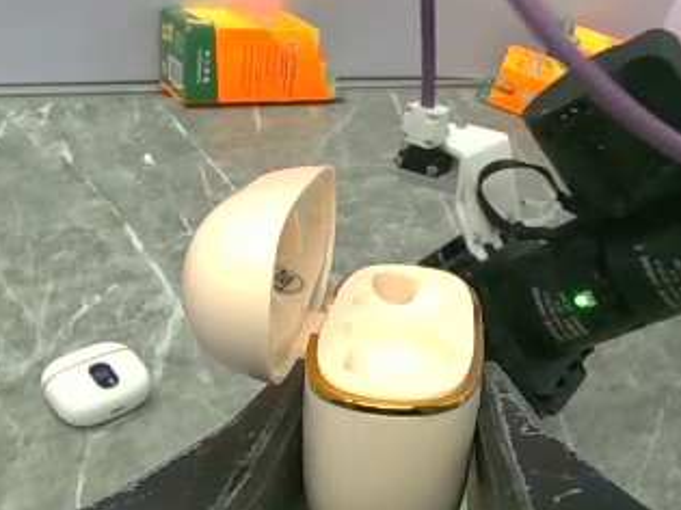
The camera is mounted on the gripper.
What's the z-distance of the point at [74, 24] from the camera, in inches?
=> 29.3 in
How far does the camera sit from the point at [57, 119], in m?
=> 0.702 m
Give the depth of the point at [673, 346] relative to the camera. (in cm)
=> 63.6 cm
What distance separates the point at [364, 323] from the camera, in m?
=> 0.124 m
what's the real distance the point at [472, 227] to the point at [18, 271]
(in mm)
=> 305 mm
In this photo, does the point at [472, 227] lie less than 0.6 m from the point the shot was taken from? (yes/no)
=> Yes
